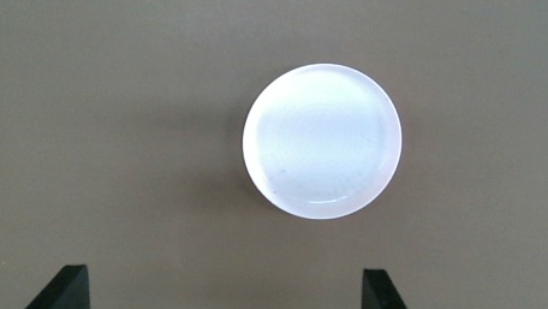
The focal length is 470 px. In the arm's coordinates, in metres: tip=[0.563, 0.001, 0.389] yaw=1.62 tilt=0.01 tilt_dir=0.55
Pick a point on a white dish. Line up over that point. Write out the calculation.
White dish: pixel (322, 143)
Going straight down, the gripper lands at: (245, 118)
Error right in the picture ≈ 0.091 m
Error up in the picture ≈ -0.031 m
Picture right, in the arm's axes = (cos(yaw), sin(yaw)) = (cos(1.62), sin(1.62)) = (-0.049, 0.999)
Picture up, in the arm's axes = (-sin(yaw), cos(yaw)) = (-0.999, -0.049)
Move = error right · picture right + error up · picture up = 0.091 · (-0.049, 0.999) + (-0.031) · (-0.999, -0.049) = (0.027, 0.092) m
Target = tip + move = (0.563, 0.001) + (0.027, 0.092) = (0.590, 0.093) m
Distance to move = √(0.027² + 0.092²) = 0.096 m
Lined up to begin with (within 0.02 m)? 0.096 ≥ 0.02, so no
